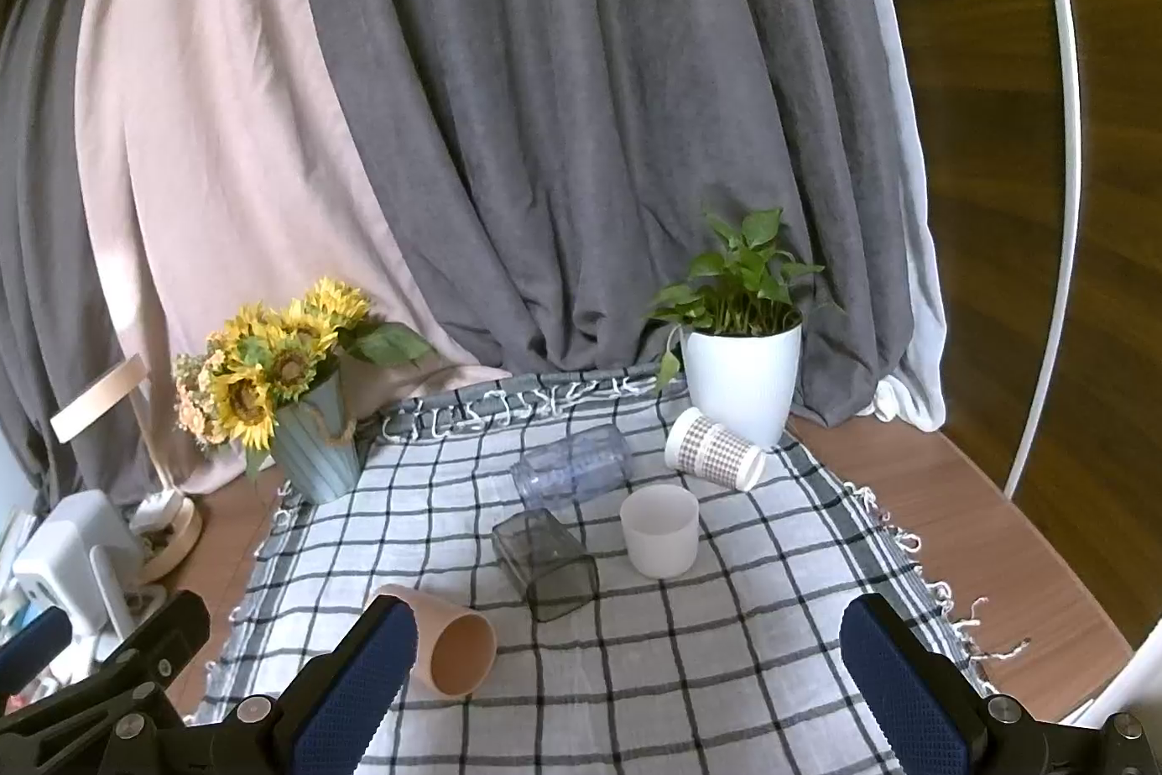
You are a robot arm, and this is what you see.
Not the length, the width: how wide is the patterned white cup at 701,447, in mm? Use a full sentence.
A grasp on the patterned white cup at 701,447 requires a jaw opening of about 58 millimeters.
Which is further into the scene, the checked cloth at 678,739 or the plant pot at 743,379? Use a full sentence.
Between the checked cloth at 678,739 and the plant pot at 743,379, the object deeper in the scene is the plant pot.
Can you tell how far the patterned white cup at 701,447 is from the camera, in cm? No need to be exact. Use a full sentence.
From where the picture was taken, the patterned white cup at 701,447 is about 54 centimeters away.
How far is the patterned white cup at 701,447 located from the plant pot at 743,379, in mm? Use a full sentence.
As the crow flies, the patterned white cup at 701,447 to the plant pot at 743,379 is 86 millimeters.
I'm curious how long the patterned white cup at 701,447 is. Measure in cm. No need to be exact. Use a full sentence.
The real-world length of the patterned white cup at 701,447 comes to approximately 11 centimeters.
